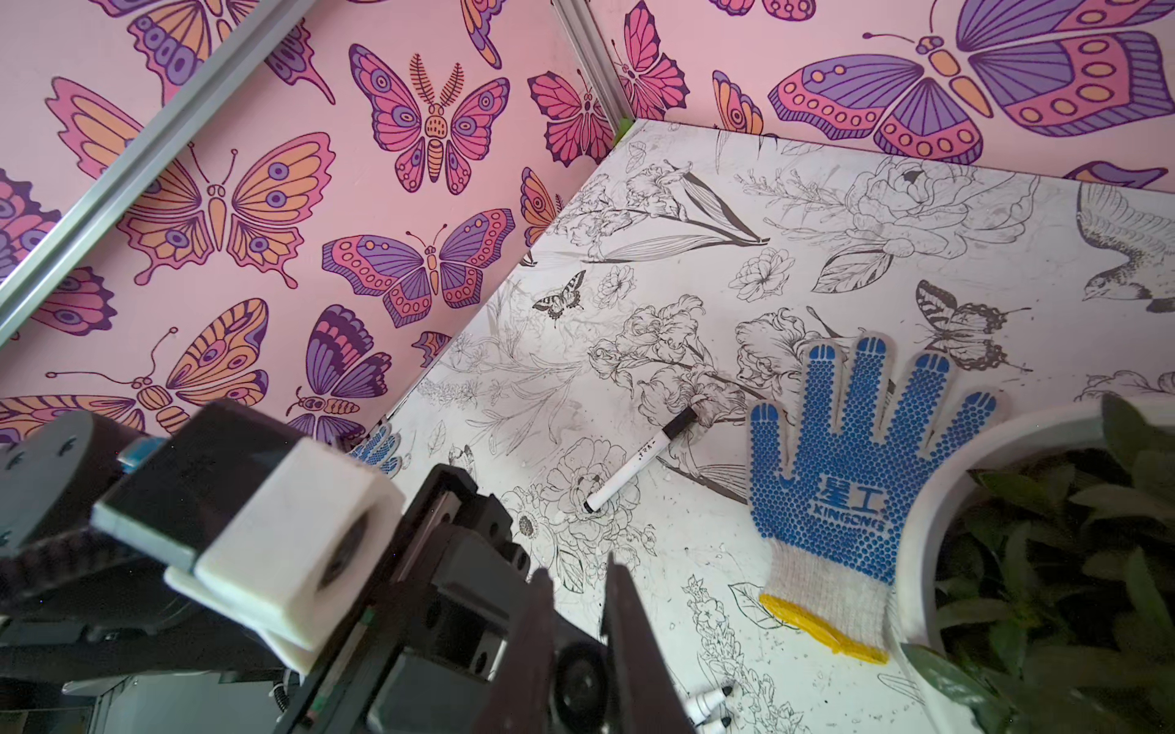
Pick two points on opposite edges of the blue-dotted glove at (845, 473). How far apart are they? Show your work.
Physical span ≈ 17.9 cm
Opposite edges: (779, 617), (885, 389)
Apparent span = √((885 − 779)² + (617 − 389)²) = 251 px
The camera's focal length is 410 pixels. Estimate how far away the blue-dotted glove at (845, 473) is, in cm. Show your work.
Depth = focal length × physical span ÷ apparent span = 410 × 17.9 ÷ 251 = 29.2 cm
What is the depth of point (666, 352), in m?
0.45
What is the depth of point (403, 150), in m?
0.58
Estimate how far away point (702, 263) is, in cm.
47.7
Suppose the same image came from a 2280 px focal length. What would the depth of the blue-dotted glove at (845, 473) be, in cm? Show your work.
Depth = focal length × physical span ÷ apparent span = 2280 × 17.9 ÷ 251 = 162.6 cm
